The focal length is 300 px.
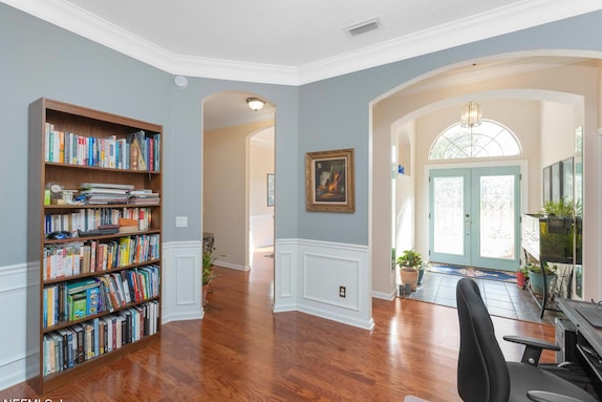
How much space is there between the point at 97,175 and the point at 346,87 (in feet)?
8.70

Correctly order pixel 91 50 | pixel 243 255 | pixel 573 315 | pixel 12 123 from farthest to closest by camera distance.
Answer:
pixel 243 255, pixel 91 50, pixel 12 123, pixel 573 315

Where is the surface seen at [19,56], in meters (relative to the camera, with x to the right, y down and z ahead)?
(-2.05, -1.06, 2.16)

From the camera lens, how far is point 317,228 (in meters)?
3.55

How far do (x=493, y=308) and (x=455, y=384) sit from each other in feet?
7.10

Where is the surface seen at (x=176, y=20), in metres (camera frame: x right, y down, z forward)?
(-1.08, -1.57, 2.59)

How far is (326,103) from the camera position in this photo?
347 cm

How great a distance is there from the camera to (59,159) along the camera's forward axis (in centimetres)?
221

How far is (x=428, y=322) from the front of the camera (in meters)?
3.37

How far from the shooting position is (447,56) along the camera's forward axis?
2.76m

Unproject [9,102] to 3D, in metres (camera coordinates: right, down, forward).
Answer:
(-2.08, -0.71, 2.12)

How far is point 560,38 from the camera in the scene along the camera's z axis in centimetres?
231

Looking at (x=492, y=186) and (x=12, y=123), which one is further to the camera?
(x=492, y=186)

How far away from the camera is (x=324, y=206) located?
3.47 m

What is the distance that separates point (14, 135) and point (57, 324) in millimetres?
1405

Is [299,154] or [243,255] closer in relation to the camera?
[299,154]

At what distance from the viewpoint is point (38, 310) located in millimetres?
2084

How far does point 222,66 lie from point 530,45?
113 inches

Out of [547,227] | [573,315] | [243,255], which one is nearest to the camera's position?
[573,315]

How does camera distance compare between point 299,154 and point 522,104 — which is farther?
point 522,104

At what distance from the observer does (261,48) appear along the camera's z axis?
309cm

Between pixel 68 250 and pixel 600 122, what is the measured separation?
4.96 meters

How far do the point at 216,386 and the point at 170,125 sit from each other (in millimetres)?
2563
